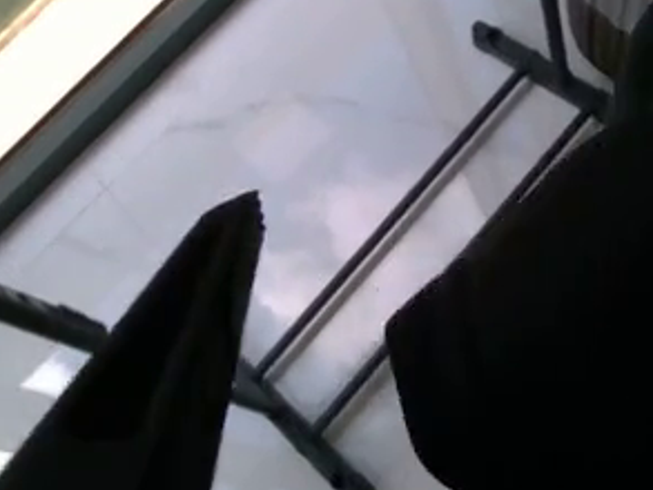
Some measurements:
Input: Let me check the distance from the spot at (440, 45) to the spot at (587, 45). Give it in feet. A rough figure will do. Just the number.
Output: 1
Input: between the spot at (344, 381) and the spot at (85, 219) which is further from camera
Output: spot at (85, 219)
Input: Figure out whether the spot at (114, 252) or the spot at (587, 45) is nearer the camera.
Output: spot at (587, 45)
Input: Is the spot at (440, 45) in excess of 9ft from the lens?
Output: Nope.
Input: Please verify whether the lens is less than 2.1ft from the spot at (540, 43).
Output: Nope.
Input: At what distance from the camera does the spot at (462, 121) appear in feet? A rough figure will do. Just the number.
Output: 4
